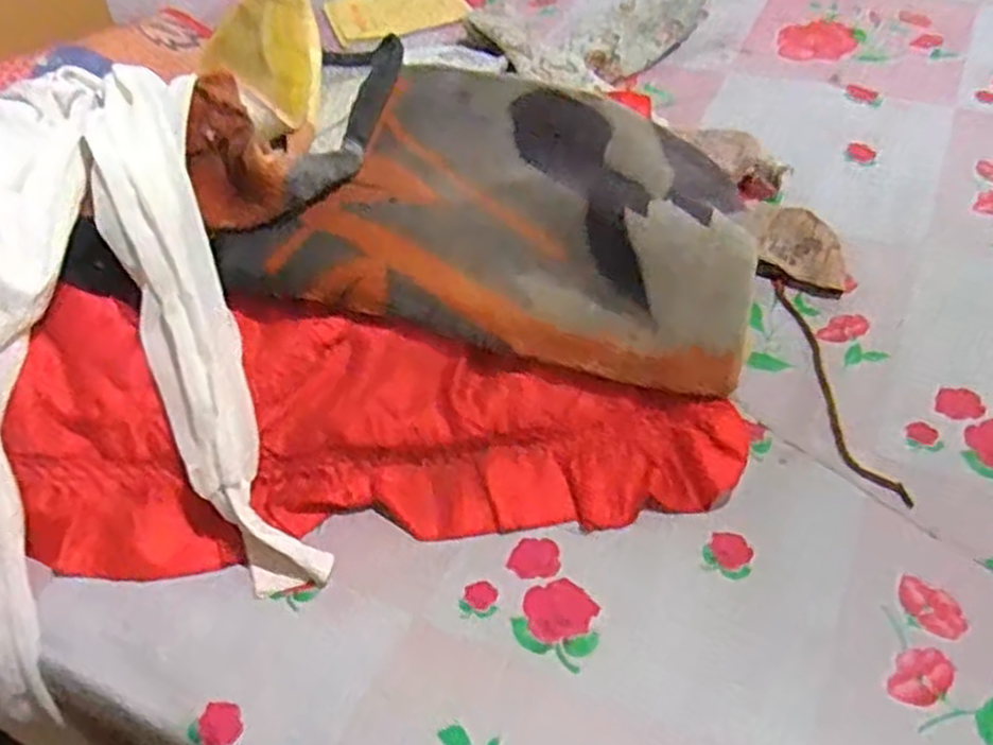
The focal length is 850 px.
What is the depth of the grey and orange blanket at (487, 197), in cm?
67.8
